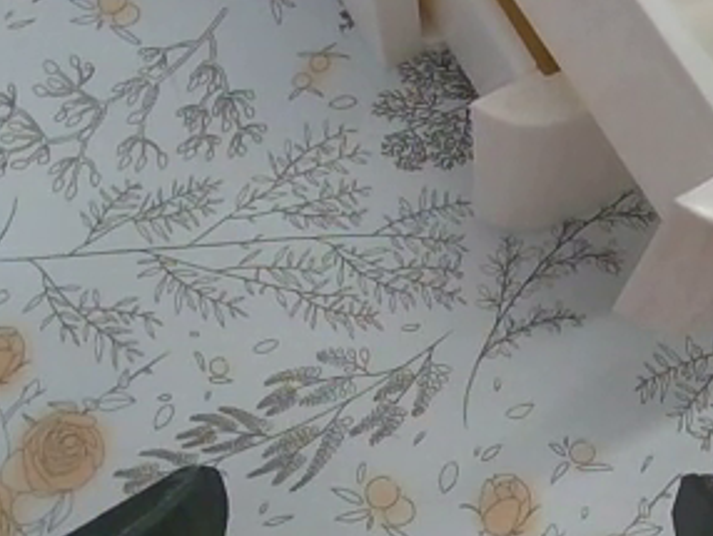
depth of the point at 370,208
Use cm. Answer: about 33.4 centimeters
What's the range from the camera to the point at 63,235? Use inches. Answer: about 13.6 inches
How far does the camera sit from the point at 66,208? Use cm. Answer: about 34.8 centimeters
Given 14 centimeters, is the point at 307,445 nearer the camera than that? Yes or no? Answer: no
